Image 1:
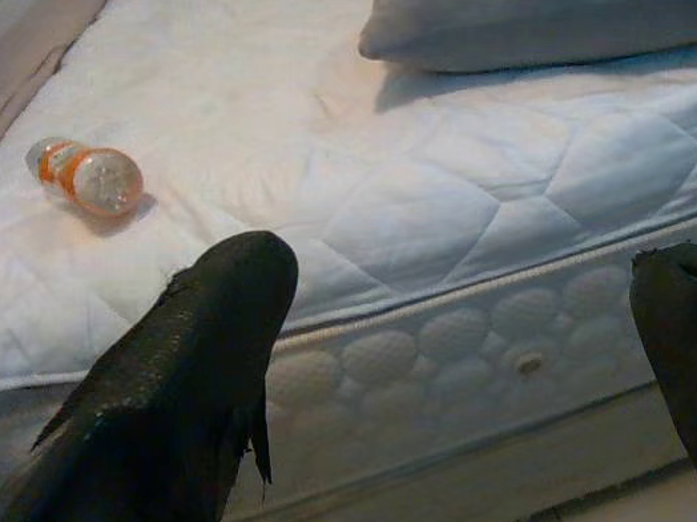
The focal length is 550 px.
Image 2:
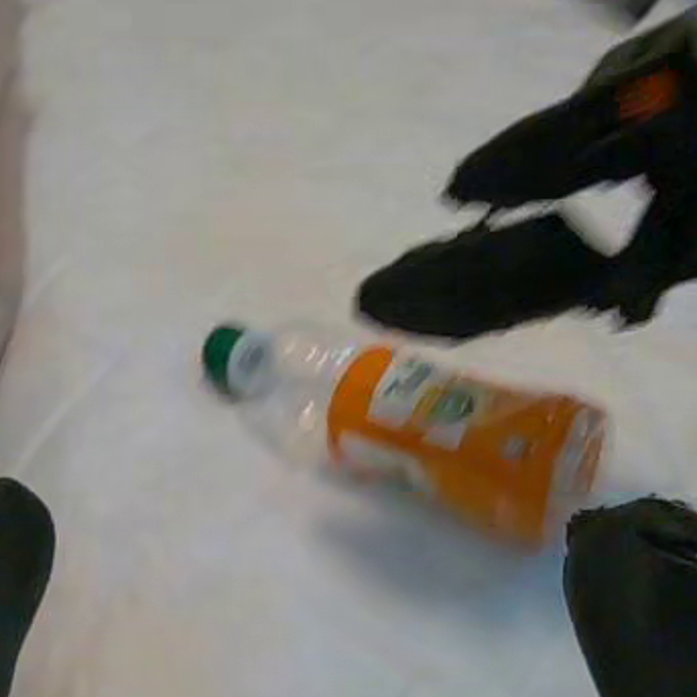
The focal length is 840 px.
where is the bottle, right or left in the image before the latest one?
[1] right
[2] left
[2]
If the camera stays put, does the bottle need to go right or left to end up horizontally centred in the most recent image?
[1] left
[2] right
[1]
